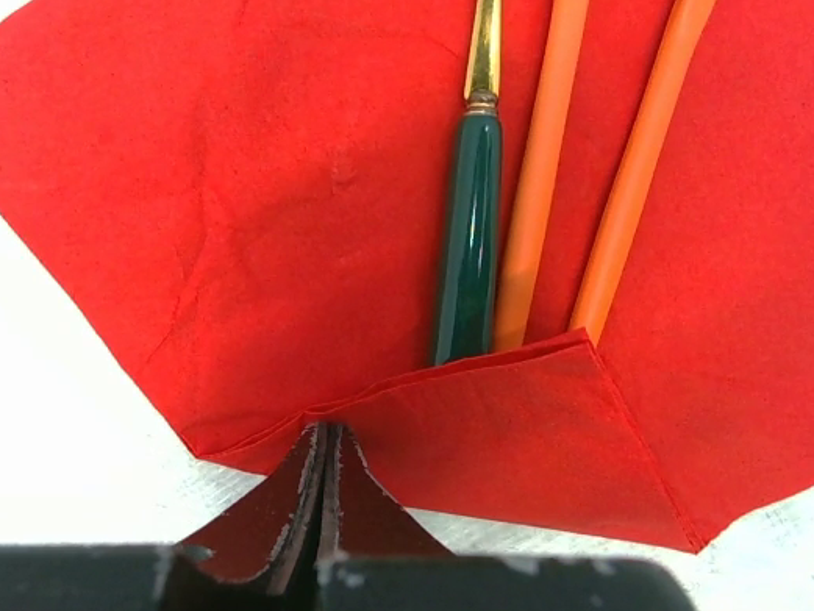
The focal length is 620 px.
Question: Would a person facing the camera need to reach to their right to get the red napkin at x=221, y=160?
Answer: yes

Question: If the red napkin at x=221, y=160 were dragged vertically to the bottom of the photo, would the bottom-right quarter contain it?
Answer: no

Question: Scanning the photo from top to bottom, which of the gold shaft or the teal handle would you reach last?
Answer: the teal handle

